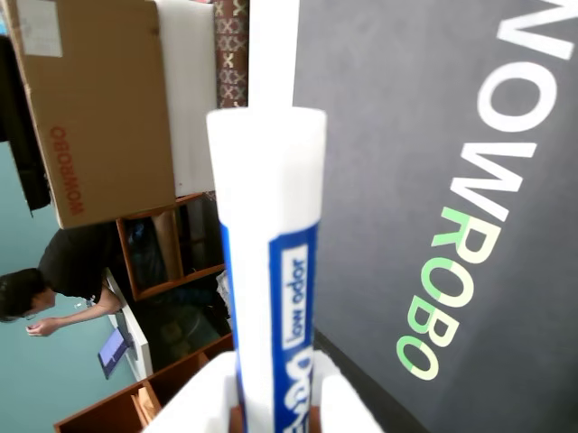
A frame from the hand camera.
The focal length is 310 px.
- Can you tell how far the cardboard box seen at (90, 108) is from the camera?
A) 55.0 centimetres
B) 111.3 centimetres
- A) 55.0 centimetres
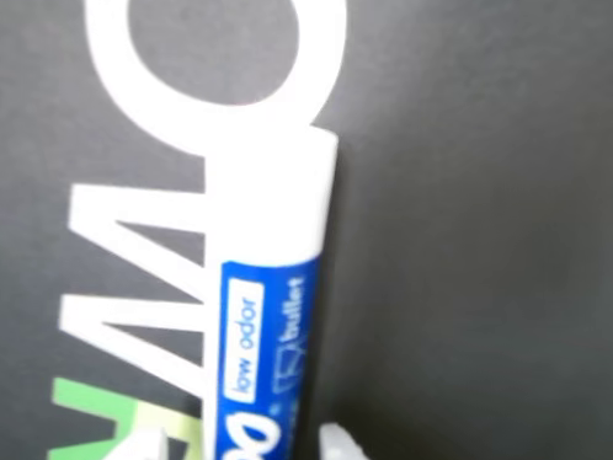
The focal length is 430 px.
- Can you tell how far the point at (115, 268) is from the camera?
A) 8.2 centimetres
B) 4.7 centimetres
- A) 8.2 centimetres
